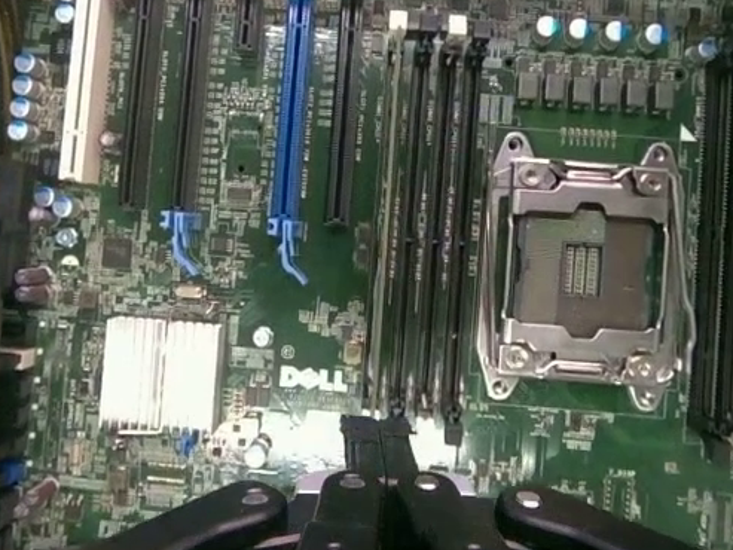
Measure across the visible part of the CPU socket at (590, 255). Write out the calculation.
True size ≈ 8.2 cm
Edge pixels: (581, 381), (597, 164)
Size in pixels = √((597 − 581)² + (381 − 164)²) = 218 px
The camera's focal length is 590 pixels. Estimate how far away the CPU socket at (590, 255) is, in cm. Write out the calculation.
Distance = focal length × true size / size in pixels = 590 × 8.2 / 218 = 22.2 cm
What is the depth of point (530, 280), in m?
0.223
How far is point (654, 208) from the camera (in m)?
0.217
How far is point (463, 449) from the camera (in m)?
0.224
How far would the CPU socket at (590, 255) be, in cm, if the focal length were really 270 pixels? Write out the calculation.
Distance = focal length × true size / size in pixels = 270 × 8.2 / 218 = 10.2 cm
